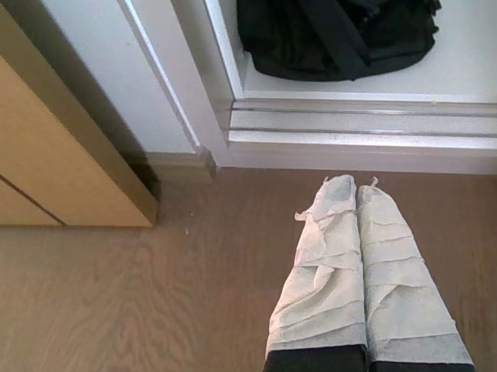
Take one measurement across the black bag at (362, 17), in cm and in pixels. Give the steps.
Real size ~ 33.8 cm
Opposite edges: (238, 17), (432, 17)
Apparent size = 432 - 238 = 194 px
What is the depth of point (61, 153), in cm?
55.4
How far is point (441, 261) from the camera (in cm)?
74.6
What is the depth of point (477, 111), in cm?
78.0
